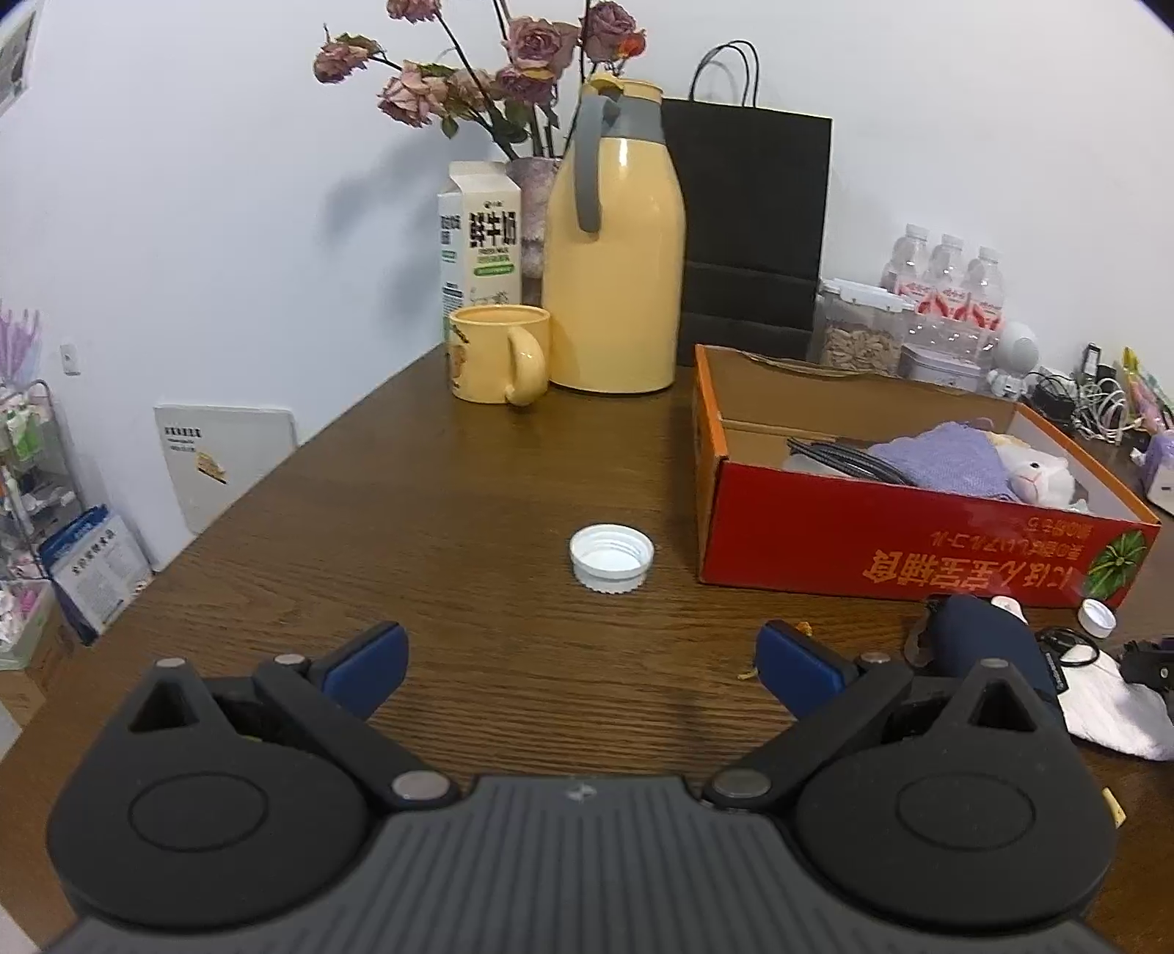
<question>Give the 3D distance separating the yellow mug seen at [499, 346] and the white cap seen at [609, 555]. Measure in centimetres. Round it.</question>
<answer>26</answer>
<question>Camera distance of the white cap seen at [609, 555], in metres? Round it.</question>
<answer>0.27</answer>
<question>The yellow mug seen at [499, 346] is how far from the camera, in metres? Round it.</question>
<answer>0.46</answer>
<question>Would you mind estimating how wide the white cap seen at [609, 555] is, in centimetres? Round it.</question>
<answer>4</answer>
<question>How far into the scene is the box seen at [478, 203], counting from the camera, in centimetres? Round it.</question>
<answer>52</answer>
